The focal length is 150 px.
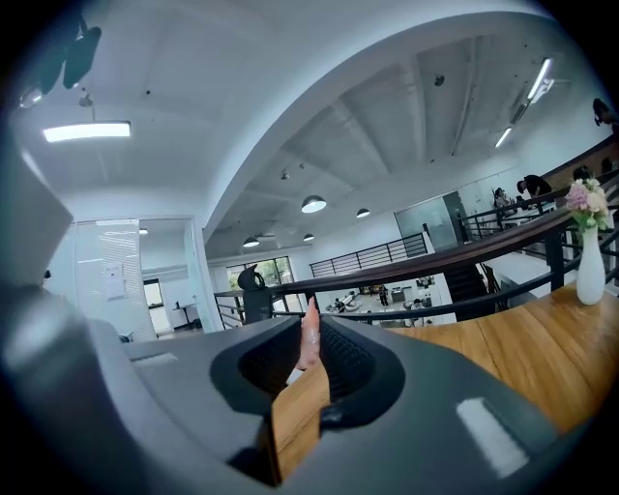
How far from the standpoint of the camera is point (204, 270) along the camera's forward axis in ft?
6.81

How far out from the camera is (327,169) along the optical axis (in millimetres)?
3922

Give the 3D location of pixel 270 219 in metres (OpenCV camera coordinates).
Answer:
(-1.771, -1.111, 6.066)

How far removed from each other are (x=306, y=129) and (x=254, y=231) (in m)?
4.31

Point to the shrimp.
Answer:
(310, 338)

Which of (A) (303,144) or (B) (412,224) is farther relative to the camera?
(B) (412,224)

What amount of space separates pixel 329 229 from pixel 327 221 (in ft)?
1.22

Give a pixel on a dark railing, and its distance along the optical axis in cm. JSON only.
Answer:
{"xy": [436, 267], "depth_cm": 44.3}

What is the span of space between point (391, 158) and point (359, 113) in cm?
233.1

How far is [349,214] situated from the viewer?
610.2 cm

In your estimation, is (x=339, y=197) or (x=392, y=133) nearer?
(x=392, y=133)

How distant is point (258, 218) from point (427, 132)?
250.15 inches

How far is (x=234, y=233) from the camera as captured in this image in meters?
5.26

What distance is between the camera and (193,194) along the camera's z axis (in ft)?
7.15

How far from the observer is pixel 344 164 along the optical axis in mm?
3884

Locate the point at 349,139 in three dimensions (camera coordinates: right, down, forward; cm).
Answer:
(89.6, -250.9, 294.2)

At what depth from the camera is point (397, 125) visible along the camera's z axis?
2.57 m

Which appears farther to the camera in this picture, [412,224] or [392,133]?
[412,224]

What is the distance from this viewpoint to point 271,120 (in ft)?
2.94

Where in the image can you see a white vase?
(591,260)
